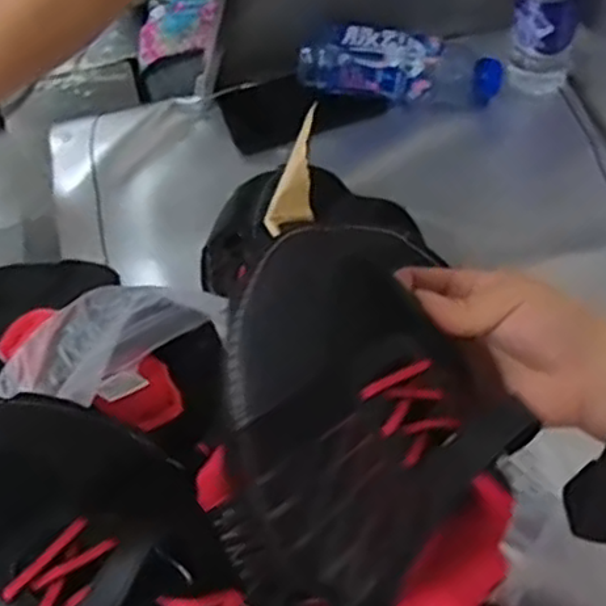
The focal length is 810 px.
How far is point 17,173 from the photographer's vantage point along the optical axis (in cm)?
86.4

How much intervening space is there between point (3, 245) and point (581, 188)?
1.885ft

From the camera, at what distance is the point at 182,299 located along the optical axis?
2.013ft

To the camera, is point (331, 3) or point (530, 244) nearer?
point (530, 244)

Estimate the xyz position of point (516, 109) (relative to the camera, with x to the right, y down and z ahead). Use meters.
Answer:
(0.225, -0.205, 0.830)

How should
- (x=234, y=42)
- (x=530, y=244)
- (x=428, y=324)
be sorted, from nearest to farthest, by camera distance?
(x=428, y=324) → (x=530, y=244) → (x=234, y=42)

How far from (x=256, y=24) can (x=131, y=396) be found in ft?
1.42

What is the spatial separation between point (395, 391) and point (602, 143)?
0.56 m

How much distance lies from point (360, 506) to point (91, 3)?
0.51m

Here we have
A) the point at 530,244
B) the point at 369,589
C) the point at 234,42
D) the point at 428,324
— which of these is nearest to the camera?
the point at 369,589

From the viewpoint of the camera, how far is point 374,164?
0.81 metres

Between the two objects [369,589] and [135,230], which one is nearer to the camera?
[369,589]

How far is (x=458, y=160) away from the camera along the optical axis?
2.666 ft

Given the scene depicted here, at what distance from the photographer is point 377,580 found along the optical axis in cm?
31.4

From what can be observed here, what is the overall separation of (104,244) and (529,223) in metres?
0.42

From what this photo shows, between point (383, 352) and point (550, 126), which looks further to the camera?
point (550, 126)

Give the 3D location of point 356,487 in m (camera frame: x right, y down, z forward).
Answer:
(0.021, 0.070, 0.311)

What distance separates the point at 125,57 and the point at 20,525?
2.231 feet

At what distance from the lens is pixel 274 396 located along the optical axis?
31.9 cm

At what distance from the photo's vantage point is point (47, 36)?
66.4cm

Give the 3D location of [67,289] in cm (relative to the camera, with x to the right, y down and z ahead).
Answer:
(-20.5, -1.3, 72.7)

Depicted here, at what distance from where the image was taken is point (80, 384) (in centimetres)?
56.1

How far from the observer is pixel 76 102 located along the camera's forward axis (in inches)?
34.71
